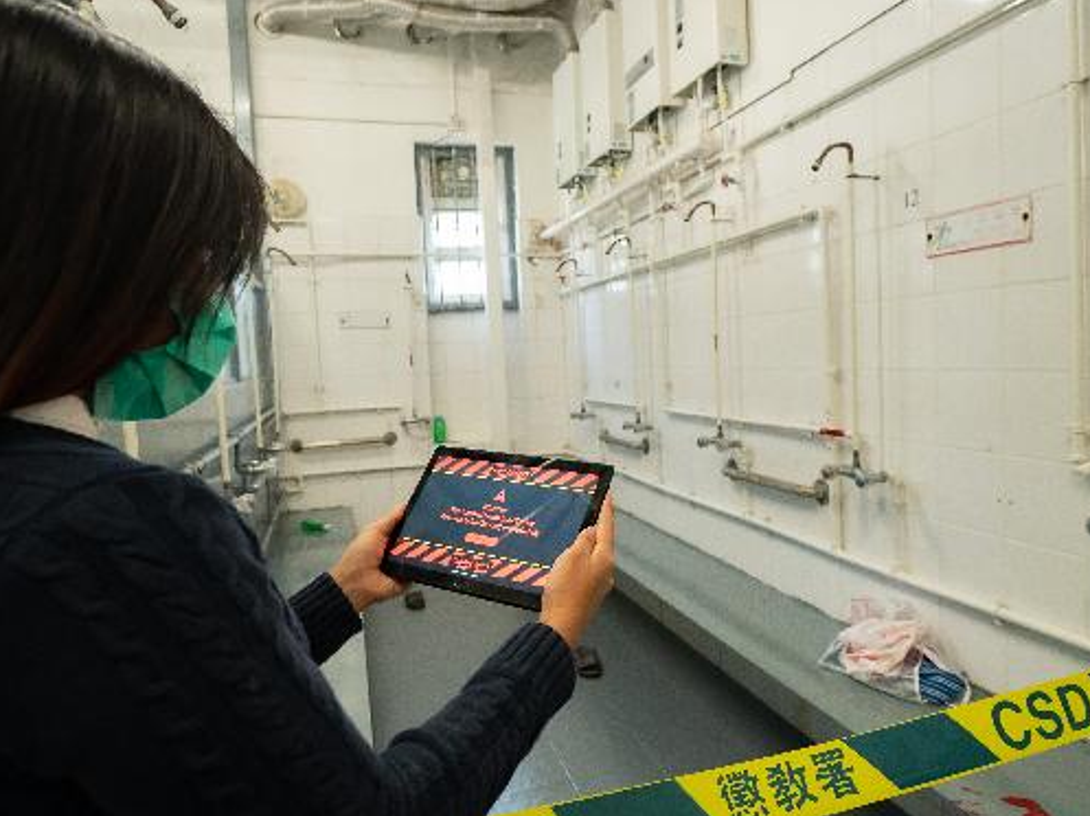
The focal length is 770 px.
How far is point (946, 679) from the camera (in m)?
2.189
